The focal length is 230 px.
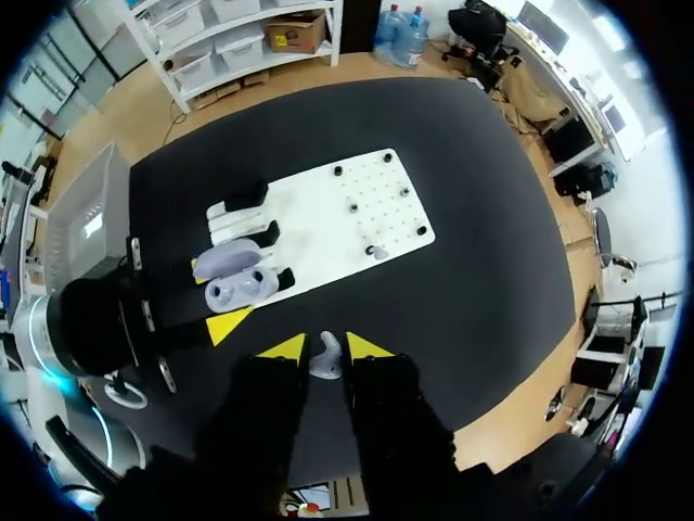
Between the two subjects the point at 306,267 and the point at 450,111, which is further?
the point at 450,111

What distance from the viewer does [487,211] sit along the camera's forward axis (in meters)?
0.321

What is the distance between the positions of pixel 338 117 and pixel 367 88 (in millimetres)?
105

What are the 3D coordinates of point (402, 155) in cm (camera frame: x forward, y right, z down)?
(32.8, 10.9, -15.4)

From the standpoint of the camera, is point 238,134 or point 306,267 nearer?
point 306,267

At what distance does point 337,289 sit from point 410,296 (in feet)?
0.325

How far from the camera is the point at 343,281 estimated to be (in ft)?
0.962

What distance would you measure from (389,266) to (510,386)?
342mm

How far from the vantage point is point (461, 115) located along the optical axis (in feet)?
1.165

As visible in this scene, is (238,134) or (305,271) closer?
(305,271)

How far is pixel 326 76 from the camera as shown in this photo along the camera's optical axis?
126.7 centimetres

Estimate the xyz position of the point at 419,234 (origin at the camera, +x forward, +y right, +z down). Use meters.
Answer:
(0.304, 0.118, -0.025)

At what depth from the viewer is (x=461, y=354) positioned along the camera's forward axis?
0.283 m

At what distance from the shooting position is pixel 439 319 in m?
0.291

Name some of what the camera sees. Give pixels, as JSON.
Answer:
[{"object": "pale earbud", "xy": [323, 356]}]

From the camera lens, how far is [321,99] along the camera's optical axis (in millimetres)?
344

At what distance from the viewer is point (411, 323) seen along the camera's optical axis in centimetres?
28.9

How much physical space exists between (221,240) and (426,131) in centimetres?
37.7
